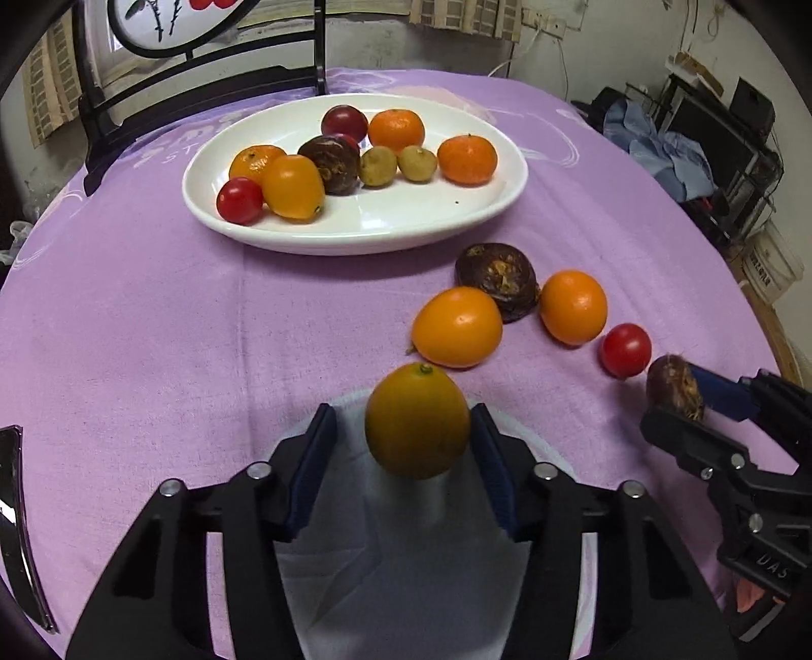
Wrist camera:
For the yellow-orange citrus fruit seen at x=416, y=420, the width is 0.037 m.
Comparing the dark brown fruit seen at x=498, y=281 and the yellow-orange citrus fruit seen at x=416, y=420, the smaller distance from the camera belongs to the yellow-orange citrus fruit.
The red tomato seen at x=627, y=350 lies at roughly 0.129 m from the camera.
